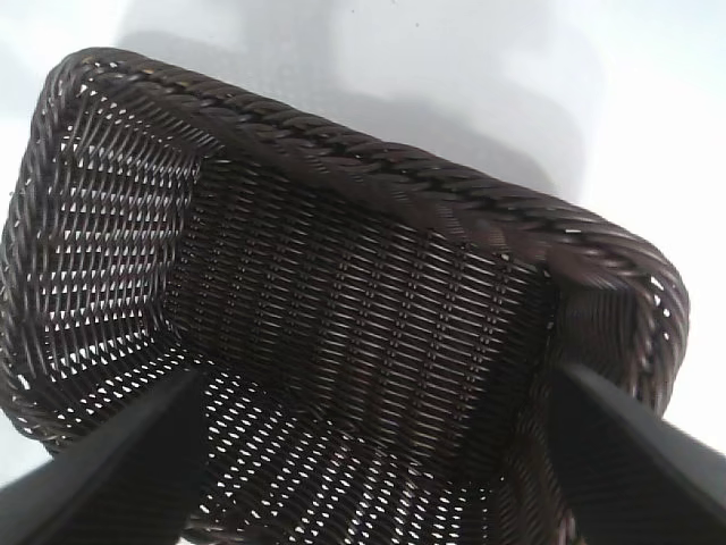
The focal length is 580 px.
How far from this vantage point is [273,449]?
0.305 metres

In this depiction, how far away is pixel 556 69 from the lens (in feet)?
1.042

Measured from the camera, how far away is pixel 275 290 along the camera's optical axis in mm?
340

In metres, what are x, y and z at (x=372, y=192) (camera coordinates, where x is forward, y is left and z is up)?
(0.267, -0.003, 0.031)

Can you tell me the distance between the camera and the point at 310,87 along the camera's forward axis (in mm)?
349

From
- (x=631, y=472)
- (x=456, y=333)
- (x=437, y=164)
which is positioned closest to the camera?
(x=631, y=472)

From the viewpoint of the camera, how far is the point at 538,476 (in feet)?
0.848

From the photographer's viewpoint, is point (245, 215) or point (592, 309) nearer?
point (592, 309)

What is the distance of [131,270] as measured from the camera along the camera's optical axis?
0.336 meters

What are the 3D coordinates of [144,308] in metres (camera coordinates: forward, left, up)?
(0.354, 0.134, -0.029)

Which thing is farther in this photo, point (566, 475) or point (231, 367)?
point (231, 367)

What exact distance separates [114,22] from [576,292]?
33.2cm

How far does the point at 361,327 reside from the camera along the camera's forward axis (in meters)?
0.326

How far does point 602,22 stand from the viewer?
12.33 inches

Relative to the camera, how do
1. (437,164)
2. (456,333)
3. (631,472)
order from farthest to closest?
(456,333), (437,164), (631,472)

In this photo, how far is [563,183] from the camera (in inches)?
12.38

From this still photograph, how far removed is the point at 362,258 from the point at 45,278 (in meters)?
0.160

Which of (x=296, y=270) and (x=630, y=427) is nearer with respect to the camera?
(x=630, y=427)

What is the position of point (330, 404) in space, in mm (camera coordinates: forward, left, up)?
(331, 21, -82)

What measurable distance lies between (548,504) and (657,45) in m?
0.235

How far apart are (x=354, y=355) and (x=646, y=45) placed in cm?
22.7

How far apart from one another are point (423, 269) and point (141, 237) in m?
0.163

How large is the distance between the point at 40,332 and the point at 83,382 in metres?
0.034
